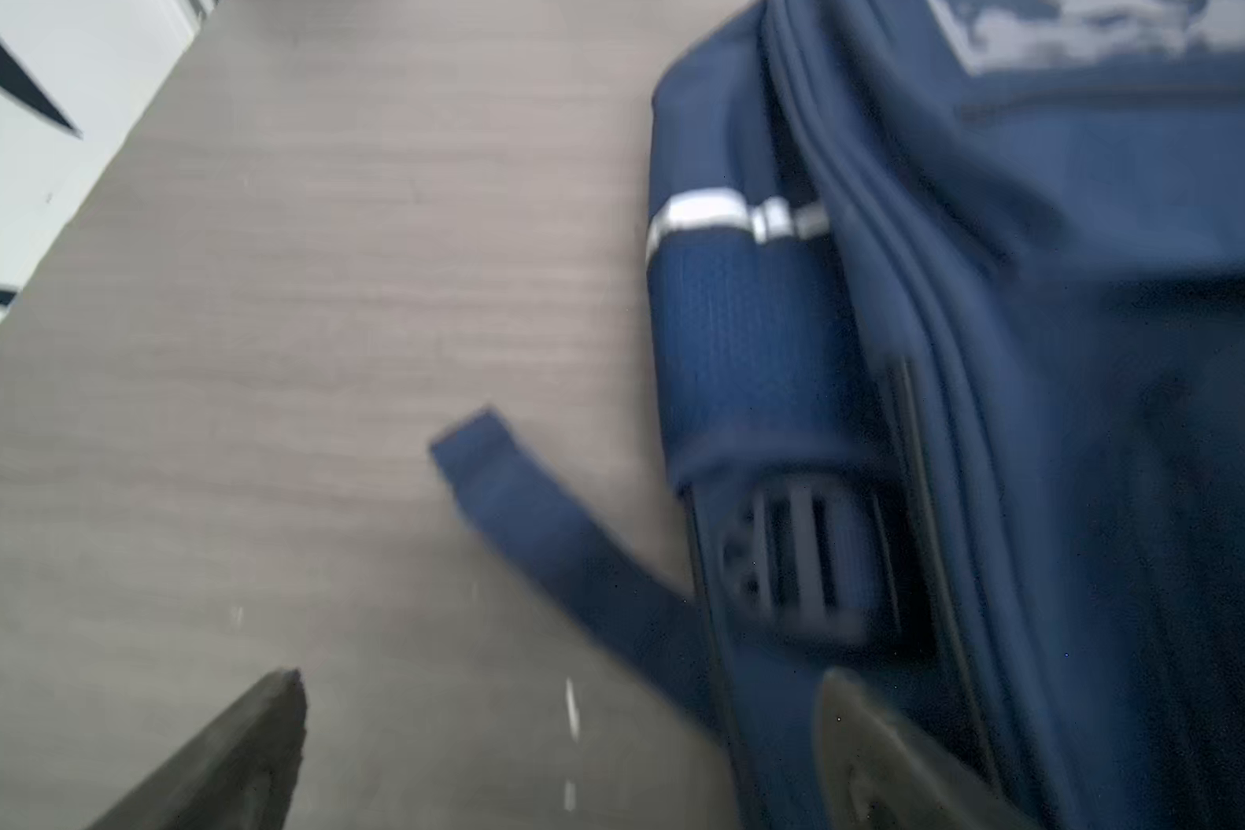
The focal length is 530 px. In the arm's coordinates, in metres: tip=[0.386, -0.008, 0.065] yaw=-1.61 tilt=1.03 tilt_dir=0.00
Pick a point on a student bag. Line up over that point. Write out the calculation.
Student bag: at (1003, 321)
Where the gripper would land: (552, 732)
Gap right in the image ~ 0.104 m
Gap up in the image ~ 0.071 m
Image right, in the arm's axes = (cos(yaw), sin(yaw)) = (cos(-1.61), sin(-1.61)) = (-0.039, -0.999)
Image up, in the arm's axes = (-sin(yaw), cos(yaw)) = (0.999, -0.039)
Move = gap right * image right + gap up * image up = 0.104 * (-0.039, -0.999) + 0.071 * (0.999, -0.039) = (0.067, -0.107) m
Goal = tip + move = (0.386, -0.008) + (0.067, -0.107) = (0.453, -0.115) m
Distance to move = sqrt(0.067**2 + (-0.107)**2) = 0.126 m
Lined up already (within 0.02 m)? 0.126 >= 0.02, so no
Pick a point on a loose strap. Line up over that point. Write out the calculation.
Loose strap: at (537, 516)
Where the gripper would land: (552, 732)
Gap right in the image ~ -0.003 m
Gap up in the image ~ 0.054 m
Image right, in the arm's axes = (cos(yaw), sin(yaw)) = (cos(-1.61), sin(-1.61)) = (-0.039, -0.999)
Image up, in the arm's axes = (-sin(yaw), cos(yaw)) = (0.999, -0.039)
Move = gap right * image right + gap up * image up = -0.003 * (-0.039, -0.999) + 0.054 * (0.999, -0.039) = (0.054, 0.001) m
Goal = tip + move = (0.386, -0.008) + (0.054, 0.001) = (0.440, -0.007) m
Distance to move = sqrt(0.054**2 + 0.001**2) = 0.054 m
Lined up already (within 0.02 m)? 0.054 >= 0.02, so no
